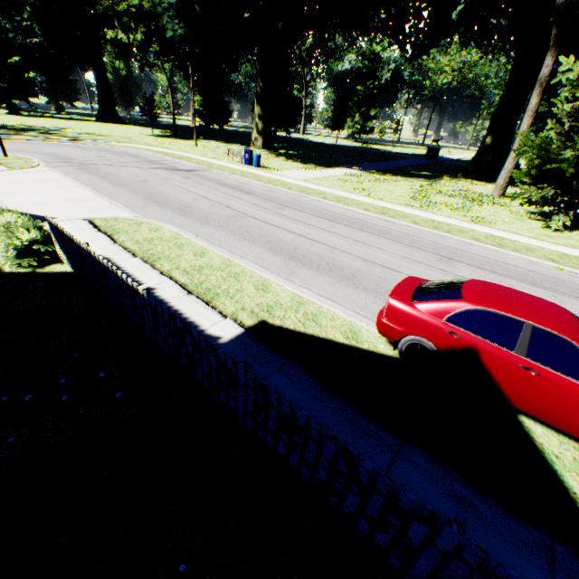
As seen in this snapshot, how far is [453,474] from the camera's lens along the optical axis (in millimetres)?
3863

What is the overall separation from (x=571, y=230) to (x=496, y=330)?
1712 cm

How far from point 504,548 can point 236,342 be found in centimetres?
461

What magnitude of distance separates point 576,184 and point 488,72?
90800mm

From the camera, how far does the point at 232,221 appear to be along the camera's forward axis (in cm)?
1220

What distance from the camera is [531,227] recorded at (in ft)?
51.4

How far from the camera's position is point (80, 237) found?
9227mm

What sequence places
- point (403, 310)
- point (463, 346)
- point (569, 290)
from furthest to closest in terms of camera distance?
point (569, 290) → point (403, 310) → point (463, 346)

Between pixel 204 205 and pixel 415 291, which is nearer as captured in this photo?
pixel 415 291

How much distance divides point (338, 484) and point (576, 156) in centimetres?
1895

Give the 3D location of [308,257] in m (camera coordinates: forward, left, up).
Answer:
(9.71, -0.62, 1.08)

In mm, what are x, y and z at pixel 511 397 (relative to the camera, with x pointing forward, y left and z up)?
(4590, -3521, -1714)

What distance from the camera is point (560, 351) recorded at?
165 inches

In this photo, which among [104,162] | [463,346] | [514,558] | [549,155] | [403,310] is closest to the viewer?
[514,558]

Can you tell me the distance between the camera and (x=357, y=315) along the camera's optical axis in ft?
23.2

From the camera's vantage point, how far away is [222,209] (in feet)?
44.1

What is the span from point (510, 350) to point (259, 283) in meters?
5.44

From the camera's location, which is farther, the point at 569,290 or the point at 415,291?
the point at 569,290

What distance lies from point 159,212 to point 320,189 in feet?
34.4

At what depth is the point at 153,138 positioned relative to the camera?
36875 mm

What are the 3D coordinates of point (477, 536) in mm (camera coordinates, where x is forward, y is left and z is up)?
(3293, -2135, -2804)

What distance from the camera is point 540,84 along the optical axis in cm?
1916
